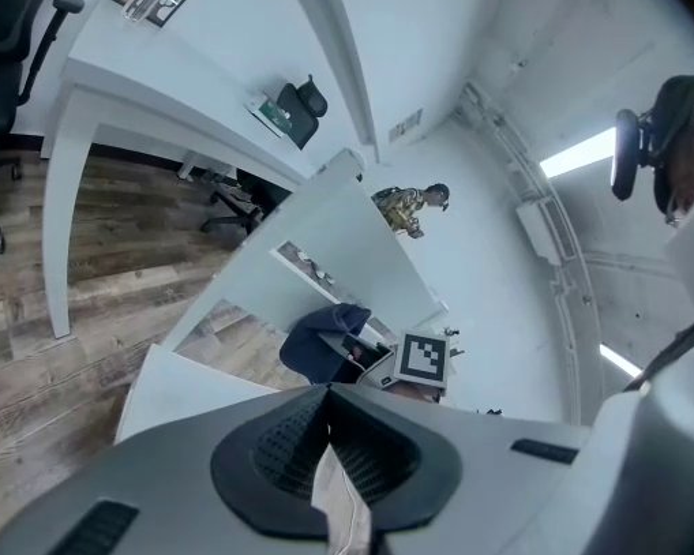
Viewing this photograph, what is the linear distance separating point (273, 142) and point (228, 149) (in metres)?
0.235

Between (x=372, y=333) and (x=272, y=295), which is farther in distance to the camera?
(x=372, y=333)

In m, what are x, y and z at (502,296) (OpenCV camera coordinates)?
(2.483, 0.273, 2.896)

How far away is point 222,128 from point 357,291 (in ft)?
1.051

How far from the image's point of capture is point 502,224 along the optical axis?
277.3 centimetres

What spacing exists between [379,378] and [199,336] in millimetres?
832

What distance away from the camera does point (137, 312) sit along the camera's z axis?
0.527 m

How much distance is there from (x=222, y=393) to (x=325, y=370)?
222 mm

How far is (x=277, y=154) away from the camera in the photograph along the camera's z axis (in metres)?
0.418

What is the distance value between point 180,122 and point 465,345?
3882 mm

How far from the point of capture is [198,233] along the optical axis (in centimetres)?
101.9

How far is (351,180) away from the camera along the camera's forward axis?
198mm

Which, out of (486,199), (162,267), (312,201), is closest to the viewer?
(312,201)

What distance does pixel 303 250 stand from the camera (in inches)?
9.15

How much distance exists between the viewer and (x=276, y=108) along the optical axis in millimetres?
528

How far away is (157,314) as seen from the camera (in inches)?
23.54

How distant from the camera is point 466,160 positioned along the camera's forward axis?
9.049 ft

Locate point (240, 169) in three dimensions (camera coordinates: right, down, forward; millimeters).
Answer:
(-603, -637, 1035)

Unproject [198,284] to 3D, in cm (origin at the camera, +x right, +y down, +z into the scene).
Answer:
(-71.5, 2.6, 84.8)

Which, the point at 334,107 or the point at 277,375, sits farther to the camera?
the point at 334,107

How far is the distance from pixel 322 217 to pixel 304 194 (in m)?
0.032

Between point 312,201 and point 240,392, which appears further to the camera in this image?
point 240,392

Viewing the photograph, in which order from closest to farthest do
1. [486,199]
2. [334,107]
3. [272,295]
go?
[272,295]
[334,107]
[486,199]
